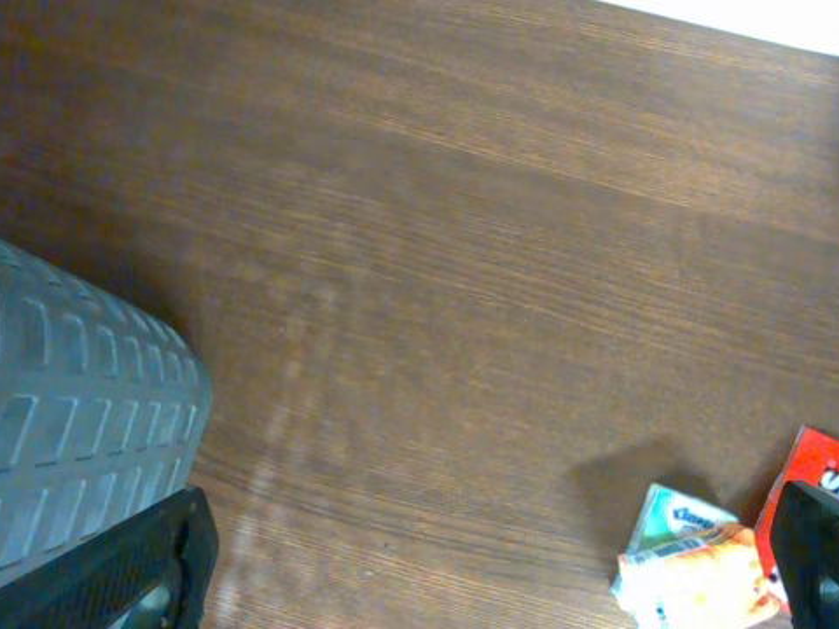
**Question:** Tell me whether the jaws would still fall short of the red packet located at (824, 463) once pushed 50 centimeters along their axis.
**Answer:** no

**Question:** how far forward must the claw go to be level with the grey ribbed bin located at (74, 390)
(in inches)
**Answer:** roughly 4.7 inches

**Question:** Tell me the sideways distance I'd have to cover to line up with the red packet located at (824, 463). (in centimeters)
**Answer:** right: 21.2 centimeters

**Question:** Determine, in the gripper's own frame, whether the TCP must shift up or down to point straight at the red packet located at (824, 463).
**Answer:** down

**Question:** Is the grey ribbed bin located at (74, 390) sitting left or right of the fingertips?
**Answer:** left

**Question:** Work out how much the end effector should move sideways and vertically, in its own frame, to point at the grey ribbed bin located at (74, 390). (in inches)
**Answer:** left: 6.7 inches, down: 2.1 inches

